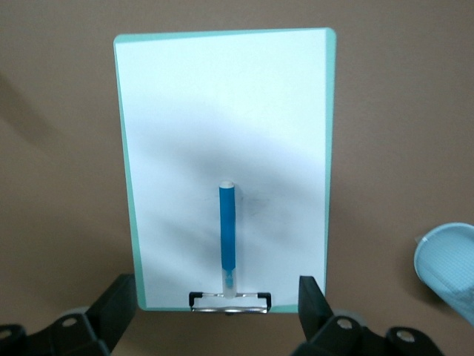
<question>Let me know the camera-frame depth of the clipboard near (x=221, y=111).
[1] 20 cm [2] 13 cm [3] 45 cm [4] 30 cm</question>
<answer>[4] 30 cm</answer>
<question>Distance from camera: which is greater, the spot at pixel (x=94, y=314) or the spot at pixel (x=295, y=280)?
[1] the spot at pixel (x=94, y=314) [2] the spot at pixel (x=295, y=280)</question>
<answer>[2] the spot at pixel (x=295, y=280)</answer>
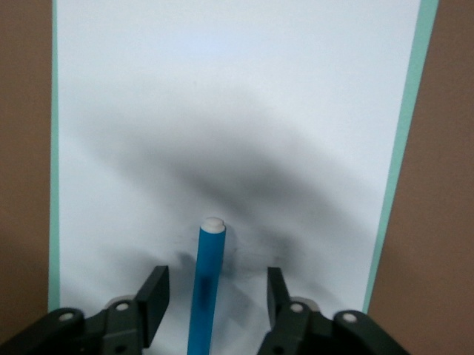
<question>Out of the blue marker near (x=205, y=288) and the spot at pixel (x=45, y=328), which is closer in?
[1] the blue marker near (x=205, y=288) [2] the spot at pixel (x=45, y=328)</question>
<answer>[2] the spot at pixel (x=45, y=328)</answer>
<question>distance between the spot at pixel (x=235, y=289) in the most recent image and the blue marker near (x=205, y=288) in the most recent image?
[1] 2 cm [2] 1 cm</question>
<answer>[1] 2 cm</answer>
